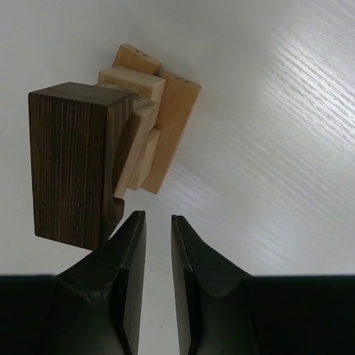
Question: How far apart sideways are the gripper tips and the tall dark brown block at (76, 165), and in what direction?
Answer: Roughly 2.9 cm left for the tall dark brown block at (76, 165).

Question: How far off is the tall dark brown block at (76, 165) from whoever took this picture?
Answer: Around 11.9 cm.

